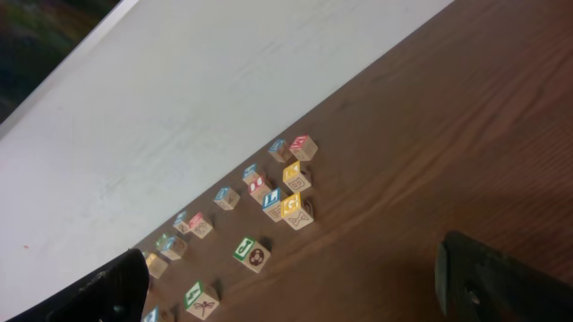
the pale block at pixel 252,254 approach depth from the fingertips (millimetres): 208
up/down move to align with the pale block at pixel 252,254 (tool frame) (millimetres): down 186
